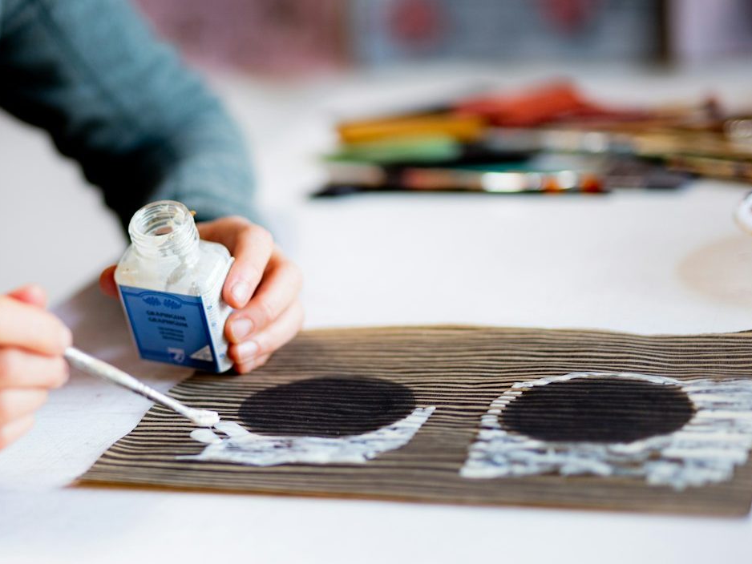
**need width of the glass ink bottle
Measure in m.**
0.049

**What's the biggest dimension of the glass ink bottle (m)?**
0.075

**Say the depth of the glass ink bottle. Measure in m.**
0.651

